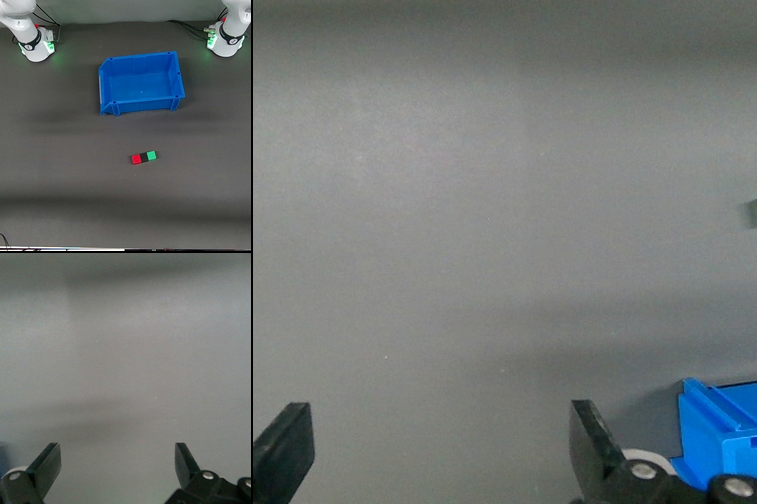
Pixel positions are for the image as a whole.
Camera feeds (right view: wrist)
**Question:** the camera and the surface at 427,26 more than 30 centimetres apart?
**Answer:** yep

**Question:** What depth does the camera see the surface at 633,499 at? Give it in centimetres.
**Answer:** Close to 9.6 centimetres.

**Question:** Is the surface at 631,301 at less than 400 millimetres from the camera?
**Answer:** nope

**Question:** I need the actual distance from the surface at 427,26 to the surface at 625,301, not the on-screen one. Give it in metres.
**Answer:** Straight line: 0.430 metres.

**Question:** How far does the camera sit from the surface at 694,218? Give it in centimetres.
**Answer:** It's roughly 58.9 centimetres from the lens.

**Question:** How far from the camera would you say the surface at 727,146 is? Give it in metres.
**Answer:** 0.581 metres or so.

